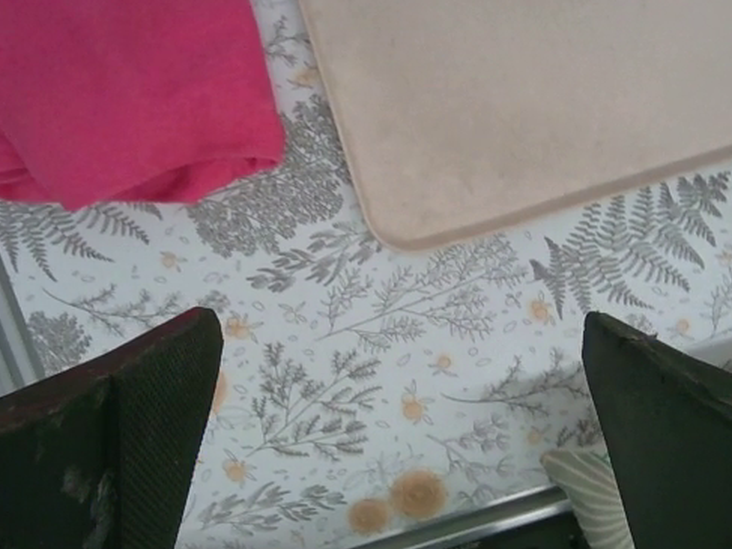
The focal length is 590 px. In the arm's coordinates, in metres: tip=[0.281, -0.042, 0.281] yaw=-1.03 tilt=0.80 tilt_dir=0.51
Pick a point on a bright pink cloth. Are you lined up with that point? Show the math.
Bright pink cloth: pixel (101, 36)
Going straight down, the gripper lands at: (394, 250)
Error right in the picture ≈ -0.175 m
Error up in the picture ≈ 0.132 m
Picture right, in the arm's axes = (cos(yaw), sin(yaw)) = (cos(-1.03), sin(-1.03)) = (0.515, -0.857)
Picture up, in the arm's axes = (-sin(yaw), cos(yaw)) = (0.857, 0.515)
Move = error right × picture right + error up × picture up = -0.175 × (0.515, -0.857) + 0.132 × (0.857, 0.515) = (0.023, 0.218) m
Target = tip + move = (0.281, -0.042) + (0.023, 0.218) = (0.304, 0.176) m
Distance to move = √(0.023² + 0.218²) = 0.219 m
Lined up (within 0.02 m)? 0.219 ≥ 0.02, so no
